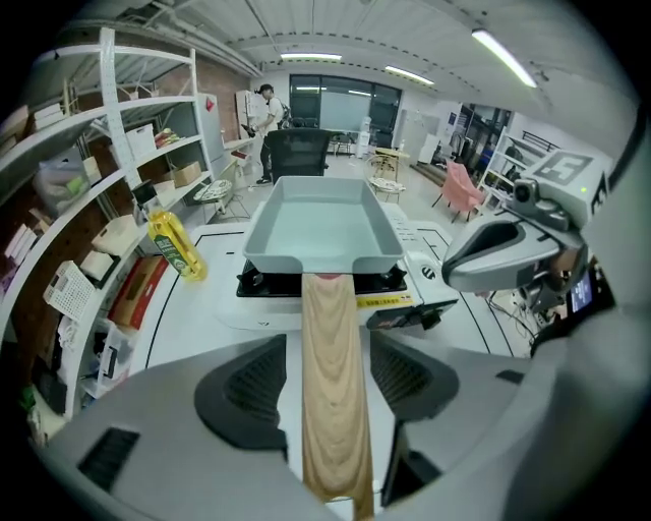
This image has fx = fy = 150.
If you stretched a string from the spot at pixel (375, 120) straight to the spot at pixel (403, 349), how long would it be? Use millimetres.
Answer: 6290 mm
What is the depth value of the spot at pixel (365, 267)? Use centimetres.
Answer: 15.6 cm
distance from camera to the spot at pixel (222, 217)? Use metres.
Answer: 1.788 m
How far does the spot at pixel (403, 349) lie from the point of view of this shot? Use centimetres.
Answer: 6.8 cm
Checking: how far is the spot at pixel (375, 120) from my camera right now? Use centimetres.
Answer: 395.9 cm
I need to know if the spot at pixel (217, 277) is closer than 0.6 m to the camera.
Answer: yep
